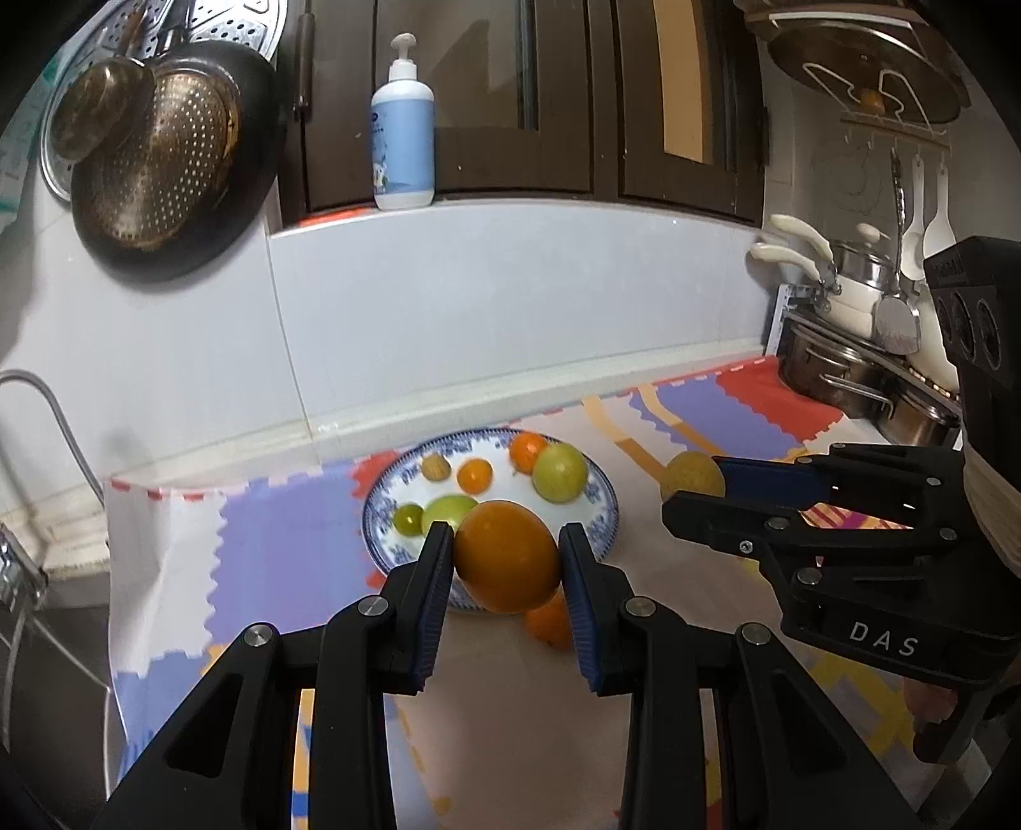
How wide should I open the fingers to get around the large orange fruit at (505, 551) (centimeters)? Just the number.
2.9

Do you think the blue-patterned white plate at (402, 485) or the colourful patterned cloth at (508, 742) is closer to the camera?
colourful patterned cloth

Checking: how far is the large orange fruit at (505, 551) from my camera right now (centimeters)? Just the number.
10.5

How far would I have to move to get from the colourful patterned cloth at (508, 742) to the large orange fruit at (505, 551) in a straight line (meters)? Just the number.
0.162

